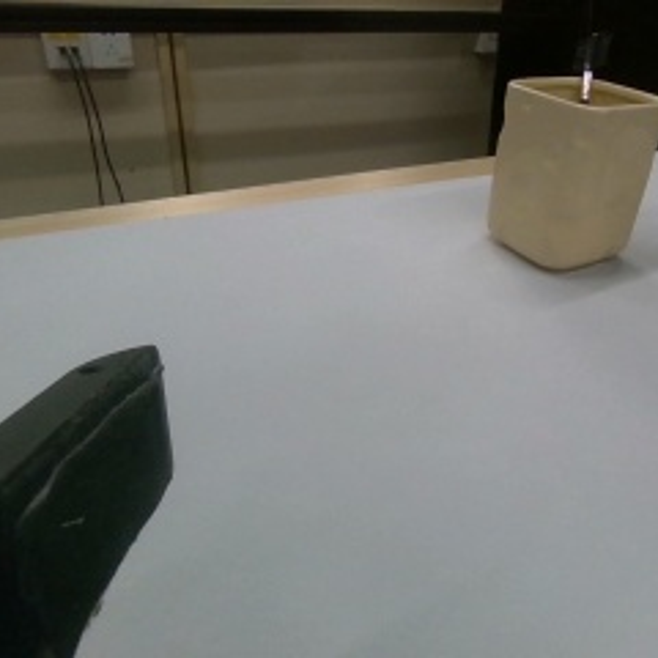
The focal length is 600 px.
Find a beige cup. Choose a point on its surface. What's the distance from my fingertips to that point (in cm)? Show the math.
Where the fingertips would meet: pixel (435, 369), depth ≈ 11.4 cm
Beige cup: pixel (574, 149), depth ≈ 35.0 cm
Forward = object depth − fingertip depth = 35.0 − 11.4 = 23.6 cm
Right of the fingertips ≈ 10.2 cm
Down from the fingertips ≈ -11.4 cm
Total distance = √(forward² + right² + down²) = √(23.6² + 10.2² + (-11.4)²) = 28.1 cm
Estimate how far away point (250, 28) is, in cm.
105.3
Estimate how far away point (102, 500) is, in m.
0.072
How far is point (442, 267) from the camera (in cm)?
39.5
